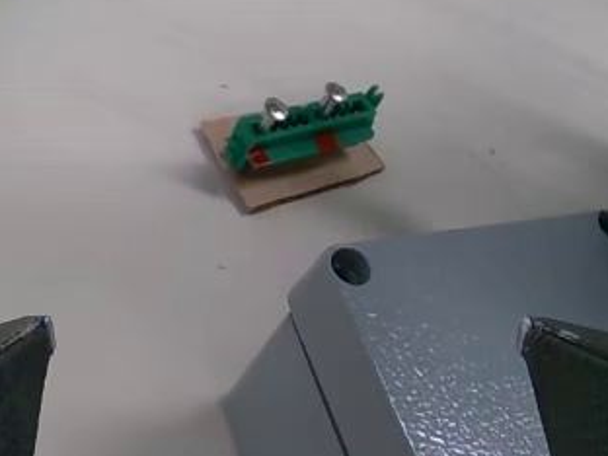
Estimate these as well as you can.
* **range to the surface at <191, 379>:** 168 mm
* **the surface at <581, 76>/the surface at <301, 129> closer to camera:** The surface at <301, 129>
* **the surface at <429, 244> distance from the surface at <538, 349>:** 44 mm
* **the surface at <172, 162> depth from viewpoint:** 201 mm
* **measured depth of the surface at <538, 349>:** 103 mm
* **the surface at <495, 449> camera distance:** 127 mm
